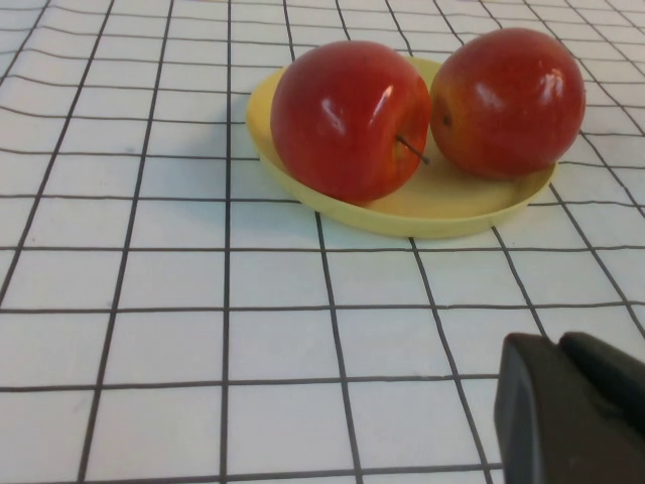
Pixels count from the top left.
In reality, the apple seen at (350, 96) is 0.081 meters wide.
